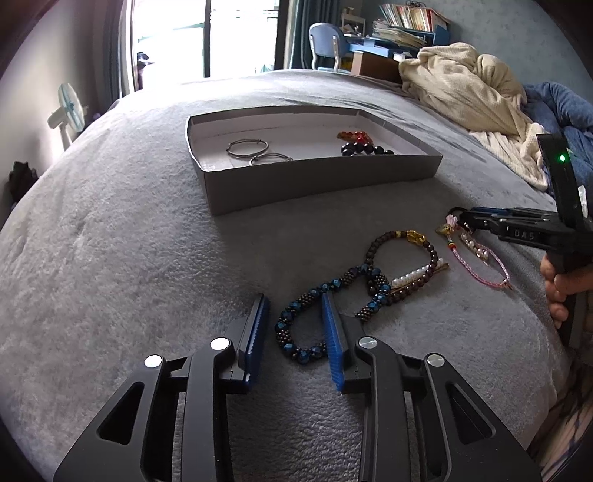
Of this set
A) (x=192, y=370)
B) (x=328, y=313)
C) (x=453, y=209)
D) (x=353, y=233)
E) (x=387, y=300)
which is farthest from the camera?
(x=453, y=209)

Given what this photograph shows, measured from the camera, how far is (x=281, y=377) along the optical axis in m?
0.086

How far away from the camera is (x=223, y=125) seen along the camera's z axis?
0.899 ft

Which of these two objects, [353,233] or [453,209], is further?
[453,209]

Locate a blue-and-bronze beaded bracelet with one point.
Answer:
(297, 326)

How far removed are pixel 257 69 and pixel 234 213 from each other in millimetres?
2737

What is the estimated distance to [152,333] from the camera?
9.2 centimetres

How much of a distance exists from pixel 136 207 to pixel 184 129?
0.700ft

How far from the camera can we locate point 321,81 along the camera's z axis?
78.2 cm

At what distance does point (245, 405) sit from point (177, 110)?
536mm

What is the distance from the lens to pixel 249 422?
0.226ft

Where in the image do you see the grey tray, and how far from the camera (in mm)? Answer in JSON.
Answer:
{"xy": [319, 182], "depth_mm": 182}

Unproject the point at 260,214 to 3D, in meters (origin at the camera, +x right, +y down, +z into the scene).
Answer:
(-0.027, -0.022, 0.167)

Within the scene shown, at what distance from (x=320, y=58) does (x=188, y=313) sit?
1815mm

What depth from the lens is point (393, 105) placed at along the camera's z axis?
67.9 cm

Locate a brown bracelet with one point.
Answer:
(426, 248)

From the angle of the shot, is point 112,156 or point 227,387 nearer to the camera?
point 227,387

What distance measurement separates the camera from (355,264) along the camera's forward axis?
0.469ft

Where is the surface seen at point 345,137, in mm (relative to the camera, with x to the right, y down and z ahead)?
(74, -162, 311)

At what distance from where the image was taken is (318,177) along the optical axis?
0.582ft
